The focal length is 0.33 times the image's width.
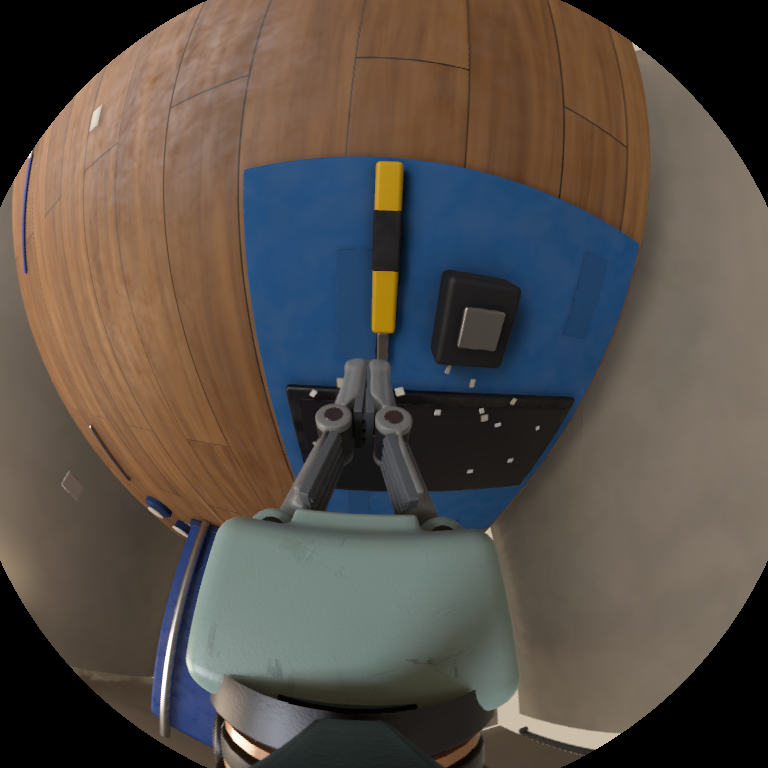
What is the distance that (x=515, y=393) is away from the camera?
1.217 ft

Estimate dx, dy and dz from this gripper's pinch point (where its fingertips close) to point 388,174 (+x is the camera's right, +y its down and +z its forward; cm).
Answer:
(1.4, -21.2, 5.8)

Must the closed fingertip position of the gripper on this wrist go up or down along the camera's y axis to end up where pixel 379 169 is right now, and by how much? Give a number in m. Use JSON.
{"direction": "up", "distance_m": 0.217}

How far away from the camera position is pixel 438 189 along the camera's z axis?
0.211m

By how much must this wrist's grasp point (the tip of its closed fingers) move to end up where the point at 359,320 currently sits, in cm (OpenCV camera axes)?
(-2.0, -8.1, 16.4)

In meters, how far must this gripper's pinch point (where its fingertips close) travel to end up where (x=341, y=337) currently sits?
0.193

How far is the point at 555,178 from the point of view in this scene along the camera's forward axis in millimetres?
189

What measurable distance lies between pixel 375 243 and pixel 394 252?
0.022m

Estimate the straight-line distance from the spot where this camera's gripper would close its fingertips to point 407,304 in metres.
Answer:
0.188

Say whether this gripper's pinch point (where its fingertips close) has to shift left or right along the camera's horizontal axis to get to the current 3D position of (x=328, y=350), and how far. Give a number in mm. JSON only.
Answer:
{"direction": "left", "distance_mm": 64}

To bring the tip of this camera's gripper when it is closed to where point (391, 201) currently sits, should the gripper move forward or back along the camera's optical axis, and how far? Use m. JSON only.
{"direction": "forward", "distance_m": 0.075}

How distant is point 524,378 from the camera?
1.161ft

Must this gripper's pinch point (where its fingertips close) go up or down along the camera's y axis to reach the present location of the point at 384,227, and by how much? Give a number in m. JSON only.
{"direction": "up", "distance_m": 0.164}

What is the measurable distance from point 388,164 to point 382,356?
0.748 ft

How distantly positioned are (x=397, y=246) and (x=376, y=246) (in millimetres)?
22

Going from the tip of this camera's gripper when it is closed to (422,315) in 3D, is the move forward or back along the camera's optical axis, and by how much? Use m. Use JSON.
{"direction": "forward", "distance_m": 0.164}

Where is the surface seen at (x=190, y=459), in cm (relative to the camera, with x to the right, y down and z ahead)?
(-50.2, 19.6, 50.7)

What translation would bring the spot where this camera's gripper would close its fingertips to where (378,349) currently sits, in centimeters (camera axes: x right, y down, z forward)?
(0.2, -4.7, 18.1)

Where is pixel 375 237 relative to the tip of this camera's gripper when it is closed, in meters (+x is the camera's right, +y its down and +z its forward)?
(0.000, -0.155, 0.097)

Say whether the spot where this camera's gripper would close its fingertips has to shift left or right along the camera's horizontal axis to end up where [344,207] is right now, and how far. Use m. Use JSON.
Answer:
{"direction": "left", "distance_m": 0.033}
